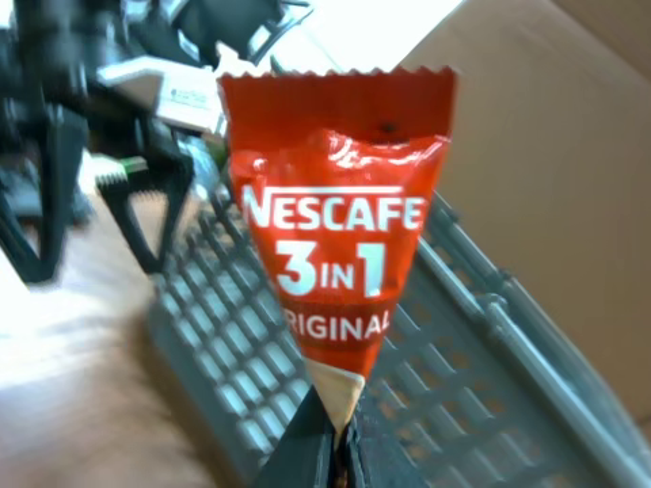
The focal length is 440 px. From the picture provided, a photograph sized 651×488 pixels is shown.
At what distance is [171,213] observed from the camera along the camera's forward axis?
1.002ft

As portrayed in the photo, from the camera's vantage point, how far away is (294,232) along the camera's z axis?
0.219 feet

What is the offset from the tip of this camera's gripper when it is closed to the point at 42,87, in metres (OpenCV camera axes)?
(-0.137, -0.109, 0.116)

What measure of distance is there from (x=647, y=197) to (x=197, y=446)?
68.1 cm

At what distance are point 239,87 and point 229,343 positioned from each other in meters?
0.329

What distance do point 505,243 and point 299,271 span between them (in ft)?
2.309

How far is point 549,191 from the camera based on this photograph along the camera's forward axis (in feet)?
2.231

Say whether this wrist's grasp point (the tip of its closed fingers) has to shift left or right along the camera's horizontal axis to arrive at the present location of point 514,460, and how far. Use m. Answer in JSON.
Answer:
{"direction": "right", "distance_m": 0.116}

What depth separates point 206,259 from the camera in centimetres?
37.8

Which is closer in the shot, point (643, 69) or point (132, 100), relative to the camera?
point (132, 100)

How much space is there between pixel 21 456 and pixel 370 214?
0.336m

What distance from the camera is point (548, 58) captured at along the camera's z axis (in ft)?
2.249

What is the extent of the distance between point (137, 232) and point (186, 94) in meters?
0.121

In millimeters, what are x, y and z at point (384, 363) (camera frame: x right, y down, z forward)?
(41, 84, 306)

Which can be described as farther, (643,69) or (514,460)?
(643,69)

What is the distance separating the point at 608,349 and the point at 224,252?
1.970 ft

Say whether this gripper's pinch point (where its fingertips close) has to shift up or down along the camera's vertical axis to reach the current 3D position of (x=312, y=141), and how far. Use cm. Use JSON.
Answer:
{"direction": "up", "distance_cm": 5.0}

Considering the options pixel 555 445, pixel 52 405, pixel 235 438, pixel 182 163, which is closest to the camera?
pixel 555 445

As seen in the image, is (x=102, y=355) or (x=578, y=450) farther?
(x=102, y=355)

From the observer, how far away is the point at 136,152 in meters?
0.274

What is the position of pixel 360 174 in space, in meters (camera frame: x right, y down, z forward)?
(0.005, -0.010, 0.064)

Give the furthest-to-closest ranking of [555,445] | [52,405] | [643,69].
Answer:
[643,69]
[52,405]
[555,445]

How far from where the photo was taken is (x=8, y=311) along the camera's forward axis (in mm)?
350

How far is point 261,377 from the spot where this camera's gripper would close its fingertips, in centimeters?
27.8

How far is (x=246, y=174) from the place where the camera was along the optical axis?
0.223 feet

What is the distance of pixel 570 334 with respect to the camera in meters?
0.666

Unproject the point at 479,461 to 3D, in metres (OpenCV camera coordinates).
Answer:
(0.101, 0.142, 0.283)
